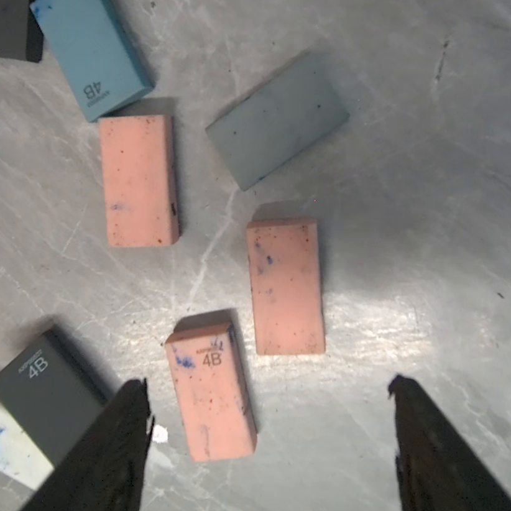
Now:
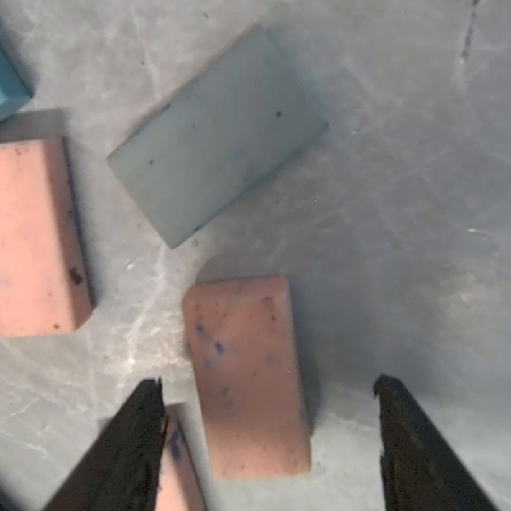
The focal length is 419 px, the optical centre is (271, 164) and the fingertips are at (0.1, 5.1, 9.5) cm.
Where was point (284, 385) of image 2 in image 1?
[311, 289]
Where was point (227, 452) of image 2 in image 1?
[269, 335]
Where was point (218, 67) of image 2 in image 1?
[281, 75]
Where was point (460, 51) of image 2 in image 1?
[435, 75]
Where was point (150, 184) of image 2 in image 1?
[232, 147]
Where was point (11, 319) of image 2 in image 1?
[128, 235]
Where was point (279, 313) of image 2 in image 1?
[311, 237]
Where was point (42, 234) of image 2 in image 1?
[157, 176]
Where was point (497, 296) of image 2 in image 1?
[456, 238]
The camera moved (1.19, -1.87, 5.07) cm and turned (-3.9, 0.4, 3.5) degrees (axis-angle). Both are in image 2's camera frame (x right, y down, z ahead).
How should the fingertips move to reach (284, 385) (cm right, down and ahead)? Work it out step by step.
Match in image 1: (311, 289)
Lens distortion: small
Without the rotation = (311, 289) rotated by (3.9, -0.4, -3.5) degrees = (314, 256)
Shift in y = 256 - 385 = -129 px
Pixels from centre = 256 - 164 = 92 px
Depth = (focal length × move down - pixels from centre × move ahead) / shift = (419 × (-1.87) - 92 × 5.07) / (-129) = (-783.53 - 466.44) / (-129) = -1249.97 / (-129) = 9.7 cm
Right of the camera ≈ 0.3 cm
Down from the camera ≈ 4.8 cm
From the fingertips = (right, down, depth) - fingertips = (0.3, 4.8, 9.7) - (0.1, 5.1, 9.5) = (0.2, -0.3, 0.2) cm
Between the fingers? yes
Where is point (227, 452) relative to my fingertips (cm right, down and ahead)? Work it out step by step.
Match in image 1: (269, 335)
Lens distortion: small
Without the rotation = (269, 335) rotated by (3.9, -0.4, -3.5) degrees = (275, 302)
Shift in y = 302 - 452 = -150 px
Pixels from centre = 302 - 164 = 138 px
Depth = (focal length × move down - pixels from centre × move ahead) / shift = (419 × (-1.87) - 138 × 5.07) / (-150) = (-783.53 - 699.66) / (-150) = -1483.19 / (-150) = 9.9 cm
Right of the camera ≈ -1.0 cm
Down from the camera ≈ 6.3 cm
From the fingertips = (right, down, depth) - fingertips = (-1.0, 6.3, 9.9) - (0.1, 5.1, 9.5) = (-1.1, 1.2, 0.4) cm
Between the fingers? maybe
